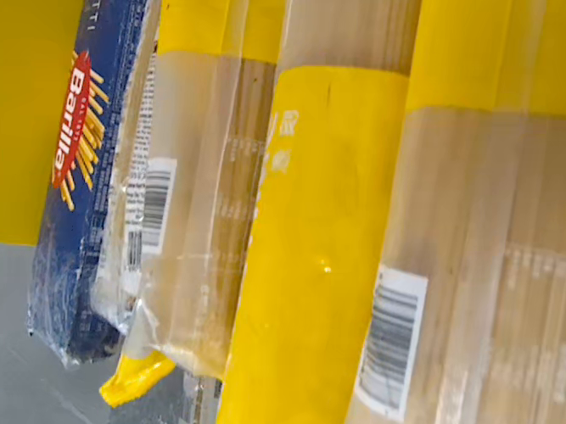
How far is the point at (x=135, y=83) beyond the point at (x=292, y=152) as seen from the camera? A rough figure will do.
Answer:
0.13m
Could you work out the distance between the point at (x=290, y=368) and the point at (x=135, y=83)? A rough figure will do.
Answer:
0.20m
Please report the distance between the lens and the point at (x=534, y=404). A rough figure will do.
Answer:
0.14m
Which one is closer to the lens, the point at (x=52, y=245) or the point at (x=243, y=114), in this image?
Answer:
the point at (x=243, y=114)
